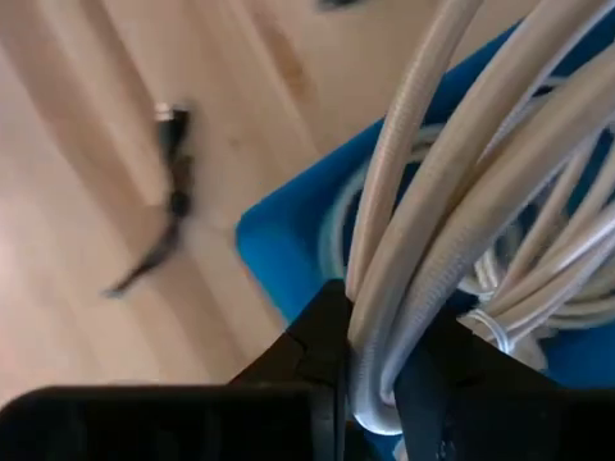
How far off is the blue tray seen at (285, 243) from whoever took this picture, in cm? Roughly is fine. The blue tray seen at (285, 243) sits about 26 cm away.
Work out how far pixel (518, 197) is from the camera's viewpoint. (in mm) It's roughly 69 mm from the lens.
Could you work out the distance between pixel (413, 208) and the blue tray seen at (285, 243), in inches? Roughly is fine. My estimate is 7 in.
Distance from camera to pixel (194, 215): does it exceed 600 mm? no
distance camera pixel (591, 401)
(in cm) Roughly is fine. Depth: 3 cm.
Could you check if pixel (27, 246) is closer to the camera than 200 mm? no
